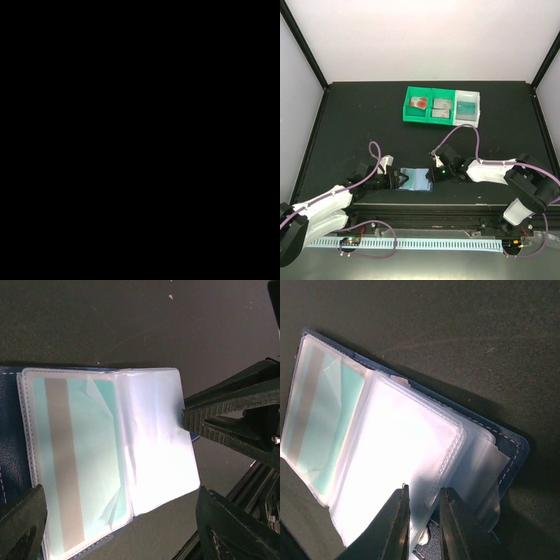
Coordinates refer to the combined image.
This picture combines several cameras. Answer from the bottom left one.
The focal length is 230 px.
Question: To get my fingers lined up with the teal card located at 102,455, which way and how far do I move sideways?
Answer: 1.1 centimeters left, more or less.

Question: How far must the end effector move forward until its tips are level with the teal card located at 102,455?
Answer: 3.8 centimeters.

